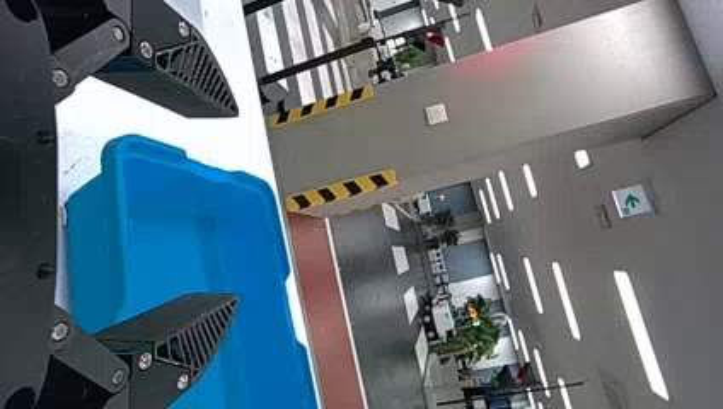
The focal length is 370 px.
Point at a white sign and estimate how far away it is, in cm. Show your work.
Location: (633, 205)
Endpoints: (629, 188), (636, 214)
Size in pixels = sqrt((636 - 629)**2 + (214 - 188)**2) = 27 px
Physical size ~ 21.9 cm
Depth = focal length * physical size / size in pixels = 370 * 21.9 / 27 = 300.1 cm
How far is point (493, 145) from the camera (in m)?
2.336
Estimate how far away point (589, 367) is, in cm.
580.0
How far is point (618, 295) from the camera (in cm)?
414.1
